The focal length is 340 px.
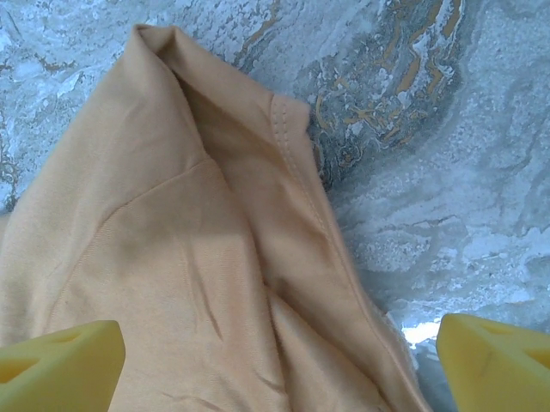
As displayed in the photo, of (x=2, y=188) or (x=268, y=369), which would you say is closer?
(x=268, y=369)

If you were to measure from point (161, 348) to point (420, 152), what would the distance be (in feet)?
0.429

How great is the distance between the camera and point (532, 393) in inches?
2.42

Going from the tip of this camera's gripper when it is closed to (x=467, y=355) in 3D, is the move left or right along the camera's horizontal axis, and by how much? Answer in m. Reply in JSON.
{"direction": "right", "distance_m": 0.046}

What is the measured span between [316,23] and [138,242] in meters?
0.106

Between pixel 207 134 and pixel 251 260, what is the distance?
53mm

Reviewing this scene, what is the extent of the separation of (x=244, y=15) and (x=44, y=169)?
0.098 metres

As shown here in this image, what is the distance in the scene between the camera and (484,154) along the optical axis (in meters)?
0.121

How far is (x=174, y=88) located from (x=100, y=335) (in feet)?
0.276

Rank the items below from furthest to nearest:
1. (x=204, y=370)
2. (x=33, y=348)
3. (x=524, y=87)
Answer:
(x=204, y=370)
(x=524, y=87)
(x=33, y=348)

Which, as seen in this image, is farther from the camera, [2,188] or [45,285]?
[2,188]

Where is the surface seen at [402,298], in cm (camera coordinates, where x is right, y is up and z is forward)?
(5.0, -3.7, 13.3)

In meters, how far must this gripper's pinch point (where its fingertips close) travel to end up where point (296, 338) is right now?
0.042

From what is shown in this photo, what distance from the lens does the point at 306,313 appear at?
0.136m

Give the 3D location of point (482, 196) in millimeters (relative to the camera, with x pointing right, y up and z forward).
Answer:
(76, 4, 123)

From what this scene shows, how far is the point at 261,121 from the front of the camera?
0.414ft

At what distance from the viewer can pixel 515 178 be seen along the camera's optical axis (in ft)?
0.396

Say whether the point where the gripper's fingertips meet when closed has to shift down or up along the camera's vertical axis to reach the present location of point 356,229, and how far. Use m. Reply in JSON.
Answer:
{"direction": "up", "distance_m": 0.026}

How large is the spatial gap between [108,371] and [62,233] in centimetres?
6.5

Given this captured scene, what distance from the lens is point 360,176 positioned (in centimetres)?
13.0

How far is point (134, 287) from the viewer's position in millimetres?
130

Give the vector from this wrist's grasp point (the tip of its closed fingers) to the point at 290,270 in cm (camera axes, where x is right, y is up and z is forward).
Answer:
(0.5, 1.0, 4.0)

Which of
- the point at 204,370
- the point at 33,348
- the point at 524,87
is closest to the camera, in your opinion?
the point at 33,348

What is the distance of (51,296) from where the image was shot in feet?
0.439

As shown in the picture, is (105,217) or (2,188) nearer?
(105,217)

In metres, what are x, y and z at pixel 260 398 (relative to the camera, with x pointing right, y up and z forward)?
(-0.006, -0.078, 0.135)

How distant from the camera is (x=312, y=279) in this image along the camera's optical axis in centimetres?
13.3
